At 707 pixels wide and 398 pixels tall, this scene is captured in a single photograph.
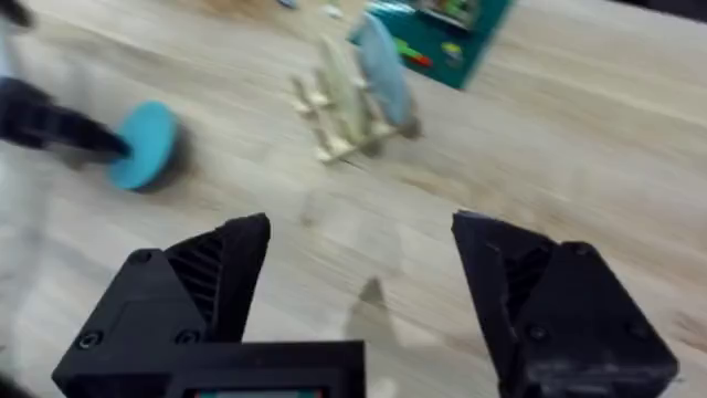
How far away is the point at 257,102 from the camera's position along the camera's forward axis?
518 millimetres

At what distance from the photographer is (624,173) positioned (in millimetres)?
430

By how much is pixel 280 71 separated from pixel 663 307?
0.497 meters

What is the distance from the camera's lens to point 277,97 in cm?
51.5

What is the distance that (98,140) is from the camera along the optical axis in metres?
0.466

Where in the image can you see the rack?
(336, 111)

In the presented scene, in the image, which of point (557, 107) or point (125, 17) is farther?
point (125, 17)

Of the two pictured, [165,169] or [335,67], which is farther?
[165,169]

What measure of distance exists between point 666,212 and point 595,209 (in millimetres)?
67

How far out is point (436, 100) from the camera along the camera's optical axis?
0.486 meters

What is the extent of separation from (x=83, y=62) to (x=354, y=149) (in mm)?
424

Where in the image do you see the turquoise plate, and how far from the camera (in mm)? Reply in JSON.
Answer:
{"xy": [144, 140], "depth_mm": 498}

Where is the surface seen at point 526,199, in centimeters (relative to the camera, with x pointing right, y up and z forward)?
(18.0, -0.7, 43.4)

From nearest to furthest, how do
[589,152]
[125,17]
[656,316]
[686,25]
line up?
[656,316]
[589,152]
[686,25]
[125,17]

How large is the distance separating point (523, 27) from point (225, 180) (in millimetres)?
412

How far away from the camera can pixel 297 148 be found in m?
0.489

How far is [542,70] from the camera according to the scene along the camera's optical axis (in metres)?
0.480

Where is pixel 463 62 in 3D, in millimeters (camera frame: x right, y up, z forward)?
(128, 160, 493)

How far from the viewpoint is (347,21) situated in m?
0.538
